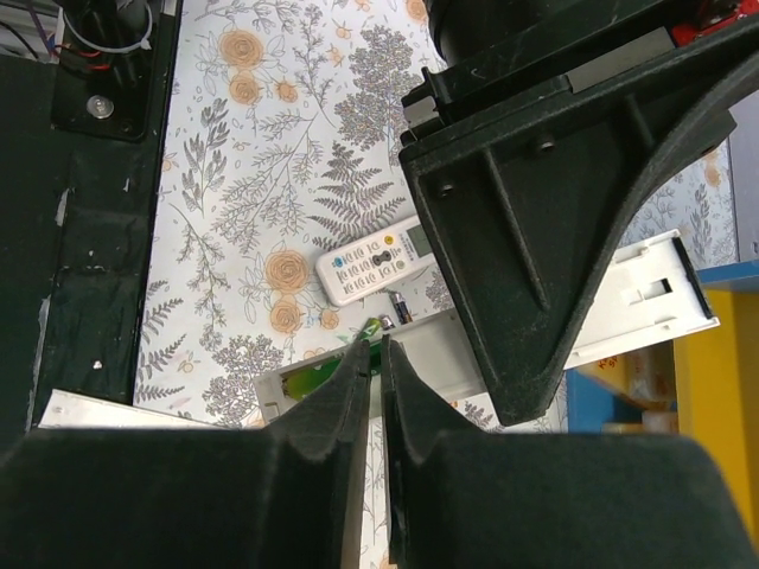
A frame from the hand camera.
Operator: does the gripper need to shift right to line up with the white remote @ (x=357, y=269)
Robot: nope
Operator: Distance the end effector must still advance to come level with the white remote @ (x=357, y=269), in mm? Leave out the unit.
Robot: 201
